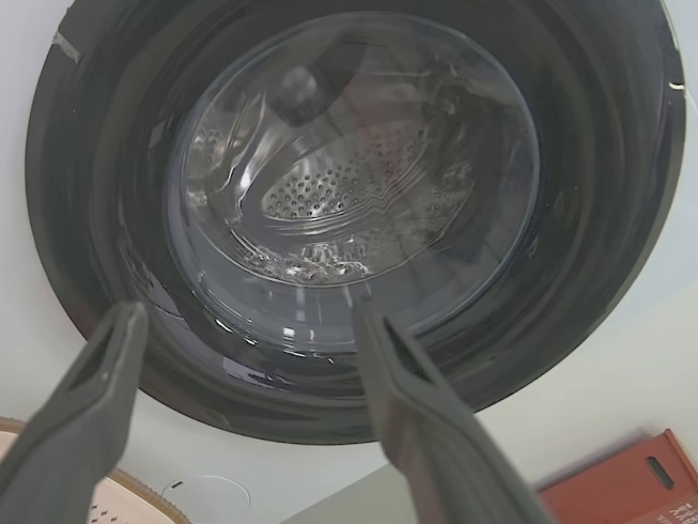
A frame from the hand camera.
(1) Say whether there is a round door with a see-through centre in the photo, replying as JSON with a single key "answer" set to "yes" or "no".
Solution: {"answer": "yes"}
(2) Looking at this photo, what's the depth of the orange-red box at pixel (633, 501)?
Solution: About 131.2 cm
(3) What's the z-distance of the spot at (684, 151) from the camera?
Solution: About 39.9 cm
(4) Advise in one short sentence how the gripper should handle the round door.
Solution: Pull it gently by its outer rim and let it swing on its hinge, without forcing it or pressing on the clear centre.
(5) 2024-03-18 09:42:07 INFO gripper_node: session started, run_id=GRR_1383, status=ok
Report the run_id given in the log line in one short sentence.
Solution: The run_id is GRR_1383.
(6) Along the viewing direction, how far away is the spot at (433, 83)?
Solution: About 38.3 cm
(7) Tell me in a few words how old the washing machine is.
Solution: Can't tell from the photo.
